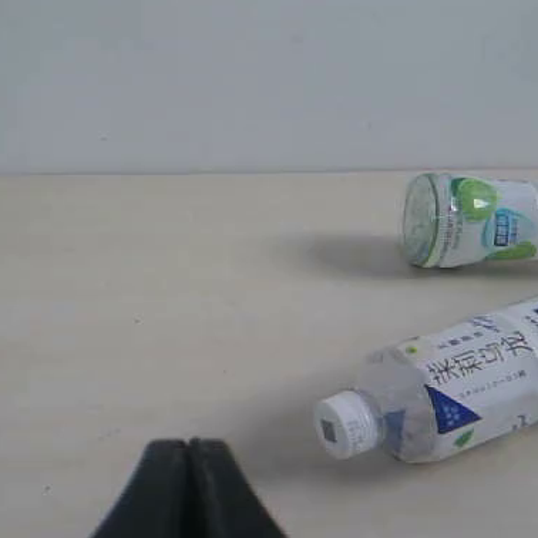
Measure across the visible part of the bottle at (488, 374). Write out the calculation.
Actual span: about 5.9 cm
Edge pixels: (469, 319), (509, 432)
Span in the image = sqrt((509 - 469)^2 + (432 - 319)^2) = 120 px
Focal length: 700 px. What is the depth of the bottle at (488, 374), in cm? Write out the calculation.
Distance = focal length * actual span / span in the image = 700 * 5.9 / 120 = 34.4 cm
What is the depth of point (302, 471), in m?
0.361
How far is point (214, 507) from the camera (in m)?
0.092
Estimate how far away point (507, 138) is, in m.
0.694
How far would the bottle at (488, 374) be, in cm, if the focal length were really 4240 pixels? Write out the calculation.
Distance = focal length * actual span / span in the image = 4240 * 5.9 / 120 = 208.5 cm
